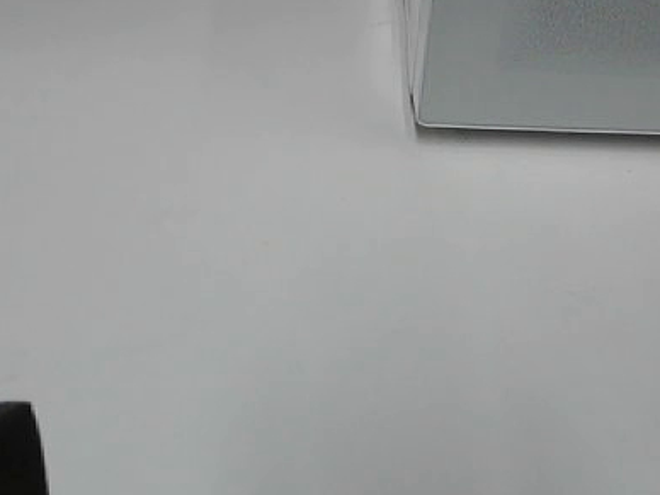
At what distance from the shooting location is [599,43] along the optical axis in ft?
1.456

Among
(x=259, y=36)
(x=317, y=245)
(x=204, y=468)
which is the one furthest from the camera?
(x=259, y=36)

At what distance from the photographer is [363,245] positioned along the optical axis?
45.5cm

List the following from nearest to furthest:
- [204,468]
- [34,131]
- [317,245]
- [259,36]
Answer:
[204,468]
[317,245]
[34,131]
[259,36]

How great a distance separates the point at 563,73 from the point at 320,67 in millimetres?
170

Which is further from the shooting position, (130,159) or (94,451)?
(130,159)

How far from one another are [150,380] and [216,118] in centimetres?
19.0

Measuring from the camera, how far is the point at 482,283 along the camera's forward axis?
438 millimetres

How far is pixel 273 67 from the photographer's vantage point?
559 millimetres

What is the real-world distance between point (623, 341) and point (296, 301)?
0.164 meters

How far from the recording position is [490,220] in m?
0.462

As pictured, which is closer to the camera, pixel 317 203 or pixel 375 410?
pixel 375 410

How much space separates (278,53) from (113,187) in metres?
0.155

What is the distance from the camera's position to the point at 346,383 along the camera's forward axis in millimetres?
397

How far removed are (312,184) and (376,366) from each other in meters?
0.129

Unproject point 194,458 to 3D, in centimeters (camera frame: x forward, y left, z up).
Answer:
(37.2, 5.8, -9.2)

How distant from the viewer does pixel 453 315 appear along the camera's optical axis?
0.424 metres

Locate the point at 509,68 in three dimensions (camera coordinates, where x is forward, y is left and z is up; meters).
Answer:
(0.459, -0.099, 0.099)

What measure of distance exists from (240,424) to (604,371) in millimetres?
172

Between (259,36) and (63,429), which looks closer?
(63,429)

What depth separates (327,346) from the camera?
1.350ft

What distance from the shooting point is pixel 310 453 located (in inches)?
14.70

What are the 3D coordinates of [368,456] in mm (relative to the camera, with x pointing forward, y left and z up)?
(372, -17, -93)
